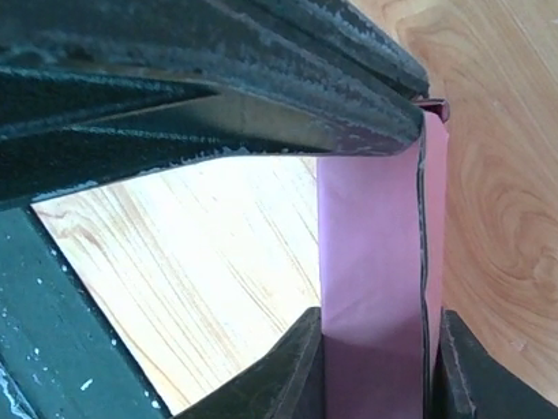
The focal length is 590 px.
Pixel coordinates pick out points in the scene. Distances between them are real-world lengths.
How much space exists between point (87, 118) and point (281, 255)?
0.148m

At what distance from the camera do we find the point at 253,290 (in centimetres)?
22.5

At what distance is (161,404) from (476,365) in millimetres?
190

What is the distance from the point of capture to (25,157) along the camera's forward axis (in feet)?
0.298

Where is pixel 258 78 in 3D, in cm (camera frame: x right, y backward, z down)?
(-0.2, -6.6, -1.4)

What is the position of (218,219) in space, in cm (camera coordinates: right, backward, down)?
(-2.1, -22.6, 0.4)

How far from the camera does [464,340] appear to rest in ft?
0.362

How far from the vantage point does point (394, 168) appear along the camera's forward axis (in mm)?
106

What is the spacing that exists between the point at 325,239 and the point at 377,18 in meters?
0.099

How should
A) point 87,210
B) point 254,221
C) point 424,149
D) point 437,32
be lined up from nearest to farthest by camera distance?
1. point 424,149
2. point 437,32
3. point 254,221
4. point 87,210

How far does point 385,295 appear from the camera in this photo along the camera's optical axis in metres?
0.111

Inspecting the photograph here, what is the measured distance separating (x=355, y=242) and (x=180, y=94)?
5.0 cm

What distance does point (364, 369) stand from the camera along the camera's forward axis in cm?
11.4

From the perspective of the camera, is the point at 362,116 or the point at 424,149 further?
the point at 424,149

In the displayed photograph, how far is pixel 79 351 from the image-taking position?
26.9cm

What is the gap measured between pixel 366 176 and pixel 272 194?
108 millimetres

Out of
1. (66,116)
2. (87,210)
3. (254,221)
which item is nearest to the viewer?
(66,116)

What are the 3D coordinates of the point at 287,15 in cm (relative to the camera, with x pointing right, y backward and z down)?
(0.1, -6.9, -2.2)

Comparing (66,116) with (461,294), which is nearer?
(66,116)

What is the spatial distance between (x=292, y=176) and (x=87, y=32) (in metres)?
0.158

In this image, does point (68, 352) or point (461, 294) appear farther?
point (68, 352)

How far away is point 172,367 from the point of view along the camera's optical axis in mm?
250

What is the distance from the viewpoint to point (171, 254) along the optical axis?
0.239 m
